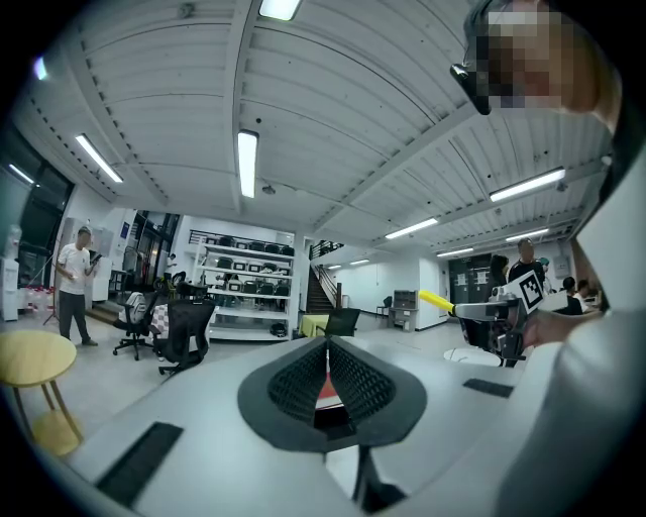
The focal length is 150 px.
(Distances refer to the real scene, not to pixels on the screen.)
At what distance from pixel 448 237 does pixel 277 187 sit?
15.799 feet

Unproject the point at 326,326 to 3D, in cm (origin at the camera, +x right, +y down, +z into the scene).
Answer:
(1.9, 90.8, 199.9)

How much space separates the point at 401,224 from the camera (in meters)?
3.539

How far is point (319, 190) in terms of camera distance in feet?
8.307

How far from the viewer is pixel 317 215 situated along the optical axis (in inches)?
135.06

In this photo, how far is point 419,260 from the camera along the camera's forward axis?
4.434 m

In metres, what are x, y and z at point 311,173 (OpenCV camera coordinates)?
(-0.207, -1.320, 2.110)

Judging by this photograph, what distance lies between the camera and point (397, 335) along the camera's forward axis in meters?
3.675

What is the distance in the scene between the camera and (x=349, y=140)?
151.5 cm

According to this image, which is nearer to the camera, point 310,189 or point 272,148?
point 272,148

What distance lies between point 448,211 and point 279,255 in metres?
3.726

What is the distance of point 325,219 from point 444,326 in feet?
17.269

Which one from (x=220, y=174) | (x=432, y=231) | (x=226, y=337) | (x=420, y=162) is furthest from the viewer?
(x=432, y=231)

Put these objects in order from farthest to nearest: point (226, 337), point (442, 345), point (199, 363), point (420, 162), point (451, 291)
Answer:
point (451, 291), point (442, 345), point (226, 337), point (420, 162), point (199, 363)

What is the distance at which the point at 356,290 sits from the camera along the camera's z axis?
6.136 meters

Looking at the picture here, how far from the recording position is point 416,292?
433.4 cm

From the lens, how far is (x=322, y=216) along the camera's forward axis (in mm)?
3472

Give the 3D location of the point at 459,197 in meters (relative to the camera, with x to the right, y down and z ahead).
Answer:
(2.450, -1.155, 2.127)

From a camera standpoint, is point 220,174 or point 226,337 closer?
point 220,174

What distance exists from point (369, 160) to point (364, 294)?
499.8 centimetres

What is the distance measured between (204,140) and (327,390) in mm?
2713

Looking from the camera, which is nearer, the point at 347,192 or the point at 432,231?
the point at 347,192

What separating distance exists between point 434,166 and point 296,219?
3028mm
